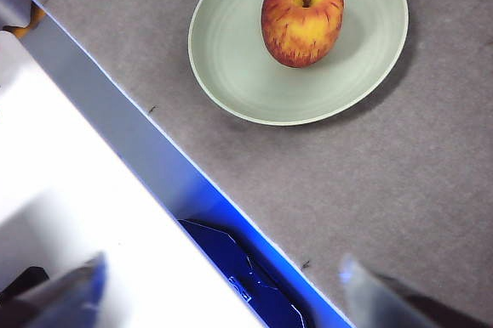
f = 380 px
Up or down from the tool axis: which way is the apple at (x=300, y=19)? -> To aim directly at the apple at (x=300, y=19), the end effector must shift, in its own frame, up.
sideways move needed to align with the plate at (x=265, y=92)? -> 37 mm to the right or so.
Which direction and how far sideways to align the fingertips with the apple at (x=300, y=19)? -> Looks like 59 mm to the right.
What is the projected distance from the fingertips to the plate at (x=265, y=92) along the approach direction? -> Around 264 mm forward.
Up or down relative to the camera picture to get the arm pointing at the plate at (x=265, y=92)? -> Shift up, then it points at the plate at (x=265, y=92).
